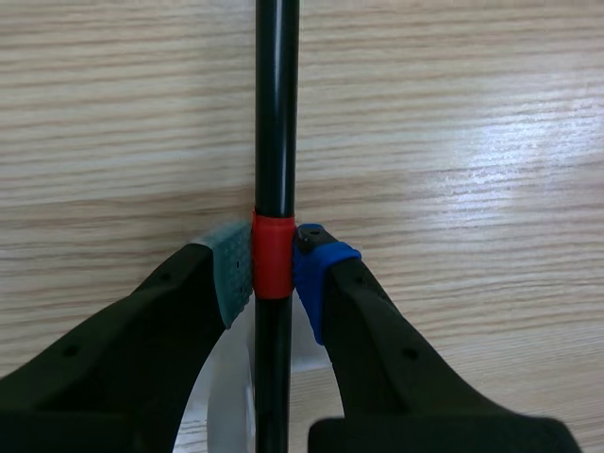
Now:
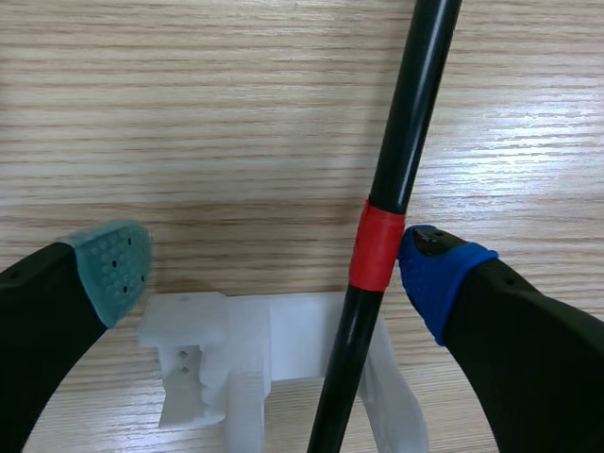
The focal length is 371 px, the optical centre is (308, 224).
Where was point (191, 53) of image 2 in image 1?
[156, 45]
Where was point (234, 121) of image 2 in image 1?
[204, 109]
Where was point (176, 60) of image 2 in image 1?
[142, 54]
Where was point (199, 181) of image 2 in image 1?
[175, 172]
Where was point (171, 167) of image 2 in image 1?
[146, 159]
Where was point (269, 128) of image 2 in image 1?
[239, 114]
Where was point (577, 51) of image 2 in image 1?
[537, 16]
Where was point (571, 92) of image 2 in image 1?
[537, 57]
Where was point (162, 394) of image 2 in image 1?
hidden
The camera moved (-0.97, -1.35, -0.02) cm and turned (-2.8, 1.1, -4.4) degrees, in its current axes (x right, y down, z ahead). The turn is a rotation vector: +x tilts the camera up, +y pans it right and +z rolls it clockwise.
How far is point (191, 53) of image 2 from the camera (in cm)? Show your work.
In image 1: (156, 45)
Lens distortion: small
Without the rotation = (156, 45) rotated by (2.8, -1.1, 4.4) degrees = (159, 9)
Disparity in y = 9 - 53 = -44 px
Pixels from centre = 9 - 224 = -215 px
Depth = (focal length * move down - pixels from centre * move ahead) / disparity = (371 * (-1.35) - (-215) * (-0.02)) / (-44) = (-500.85 - 4.3) / (-44) = -505.15 / (-44) = 11.5 cm
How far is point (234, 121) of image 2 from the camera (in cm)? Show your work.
In image 1: (204, 109)
Lens distortion: small
Without the rotation = (204, 109) rotated by (2.8, -1.1, 4.4) degrees = (204, 80)
Disparity in y = 80 - 121 = -41 px
Pixels from centre = 80 - 224 = -144 px
Depth = (focal length * move down - pixels from centre * move ahead) / disparity = (371 * (-1.35) - (-144) * (-0.02)) / (-41) = (-500.85 - 2.88) / (-41) = -503.73 / (-41) = 12.3 cm
